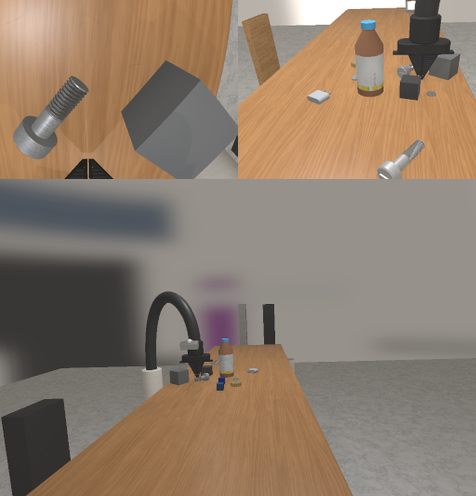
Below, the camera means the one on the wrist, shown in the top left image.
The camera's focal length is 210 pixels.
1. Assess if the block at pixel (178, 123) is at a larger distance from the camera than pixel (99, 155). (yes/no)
No
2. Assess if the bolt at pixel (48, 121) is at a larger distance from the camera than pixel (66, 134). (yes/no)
No
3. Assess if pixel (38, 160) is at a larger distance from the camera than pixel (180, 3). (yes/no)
Yes
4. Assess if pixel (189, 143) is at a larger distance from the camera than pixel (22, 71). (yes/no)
No
